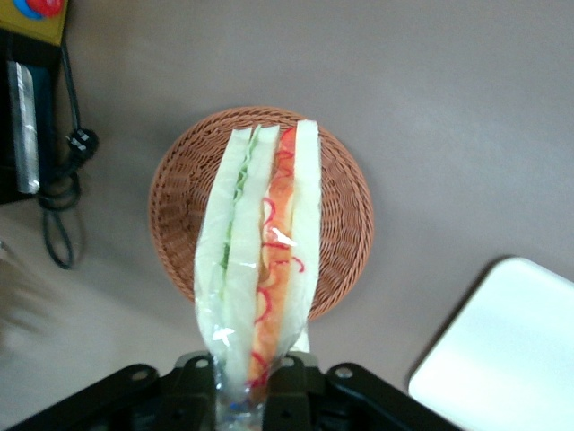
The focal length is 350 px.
In this picture, how far from the camera is the basket near (175, 216)?
[A] 170 cm
[B] 48 cm
[C] 91 cm
[B]
distance from camera to the point at (186, 70)?
[A] 46 cm
[B] 14 cm
[C] 25 cm
[A]
distance camera the sandwich near (261, 260)
[A] 29 cm
[B] 8 cm
[C] 13 cm
[D] 19 cm
[C]
Along the viewing direction, how far away is the point at (206, 327)?
[A] 6 cm
[B] 2 cm
[C] 12 cm
[D] 3 cm
[C]
